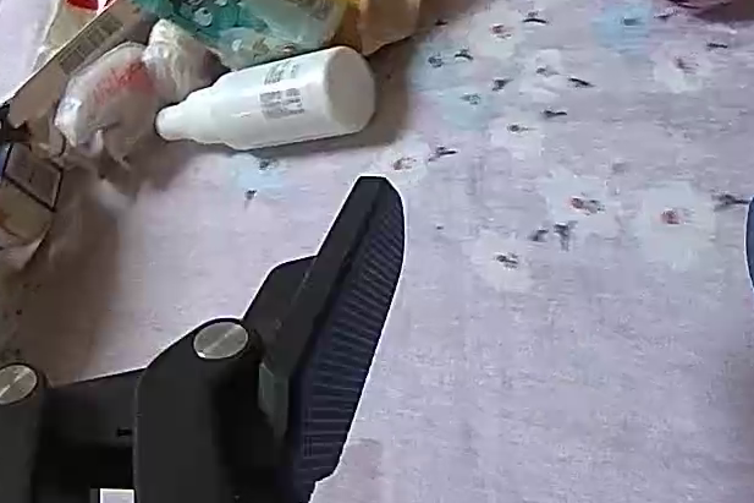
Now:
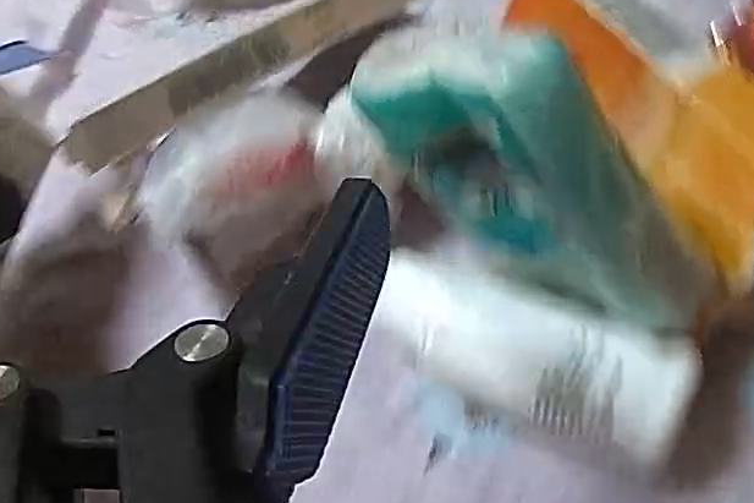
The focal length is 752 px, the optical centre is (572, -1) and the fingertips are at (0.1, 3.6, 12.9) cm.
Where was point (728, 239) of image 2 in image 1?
out of view
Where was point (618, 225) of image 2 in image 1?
out of view
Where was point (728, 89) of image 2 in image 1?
out of view
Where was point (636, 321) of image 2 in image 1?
[310, 44]
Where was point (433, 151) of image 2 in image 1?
out of view
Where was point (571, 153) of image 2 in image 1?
out of view
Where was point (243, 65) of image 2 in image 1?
[97, 37]
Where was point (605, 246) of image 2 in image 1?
out of view
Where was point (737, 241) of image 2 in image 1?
out of view
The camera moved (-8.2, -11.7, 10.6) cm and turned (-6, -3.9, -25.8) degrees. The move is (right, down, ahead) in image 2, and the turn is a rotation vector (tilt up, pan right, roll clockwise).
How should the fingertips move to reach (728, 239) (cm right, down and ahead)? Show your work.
In image 1: out of view, so can't triangulate
Depth by eye ≈ 16.0 cm
Right of the camera ≈ 3.5 cm
Down from the camera ≈ 5.4 cm
From the fingertips = (right, down, depth) - fingertips = (3.5, 5.4, 16.0) - (0.1, 3.6, 12.9) = (3.4, 1.8, 3.1) cm
Between the fingers? no
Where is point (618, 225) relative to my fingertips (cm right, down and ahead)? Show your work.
In image 1: out of view, so can't triangulate
Depth by eye ≈ 13.6 cm
Right of the camera = (x - centre x) × depth / focal length = (618 - 572) × 13.6 / 752 = 0.8 cm
Down from the camera = (y - centre y) × depth / focal length = (225 - (-1)) × 13.6 / 752 = 4.1 cm
From the fingertips = (right, down, depth) - fingertips = (0.8, 4.1, 13.6) - (0.1, 3.6, 12.9) = (0.7, 0.5, 0.7) cm
Between the fingers? maybe
